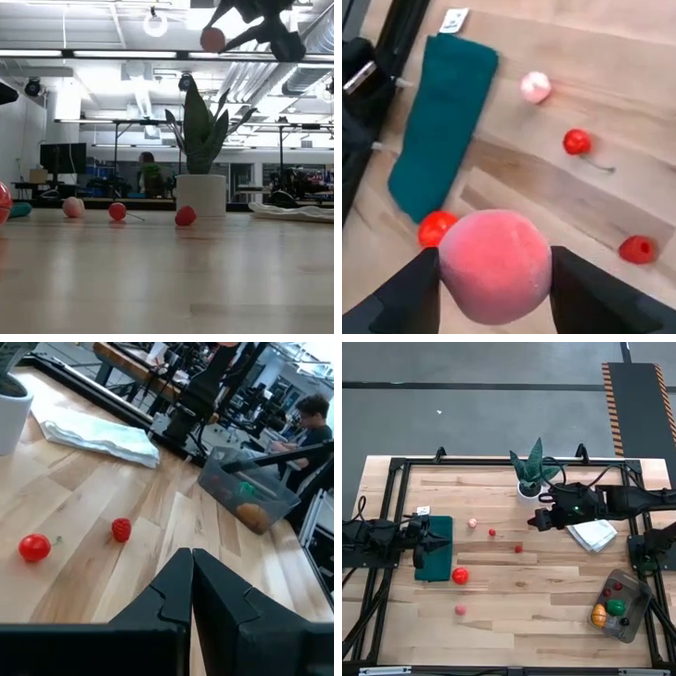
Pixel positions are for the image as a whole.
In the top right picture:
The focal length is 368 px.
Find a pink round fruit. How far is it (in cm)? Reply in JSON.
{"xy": [493, 268], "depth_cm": 9.3}
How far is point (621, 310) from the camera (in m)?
0.07
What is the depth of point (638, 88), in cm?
32.6
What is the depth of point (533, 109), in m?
0.40
